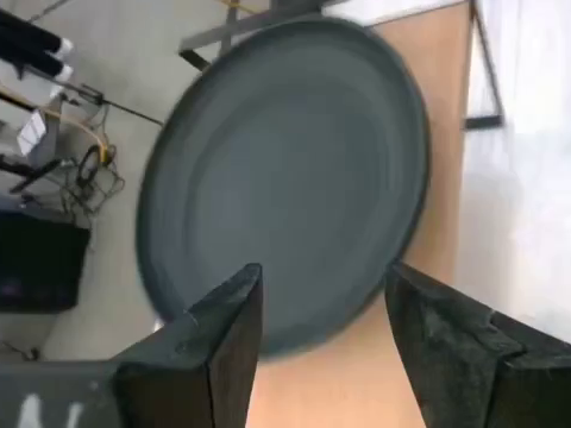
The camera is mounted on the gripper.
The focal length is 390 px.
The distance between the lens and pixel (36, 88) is 9.3 ft.
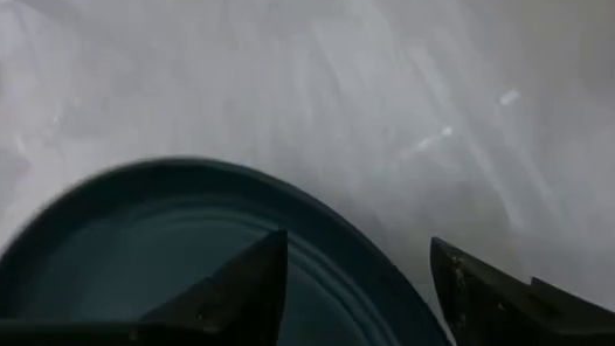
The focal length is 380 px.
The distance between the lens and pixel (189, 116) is 0.6 ft.
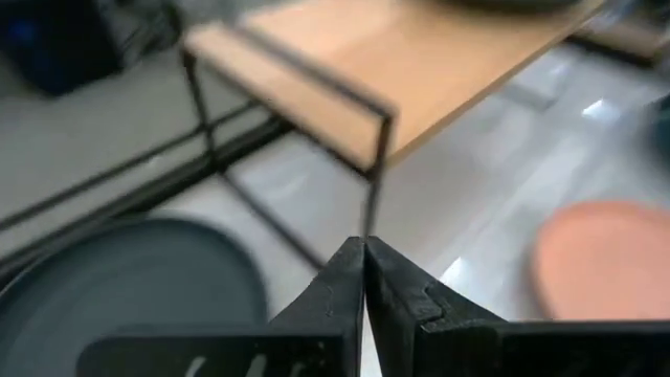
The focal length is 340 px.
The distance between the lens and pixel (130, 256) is 1.0 ft.
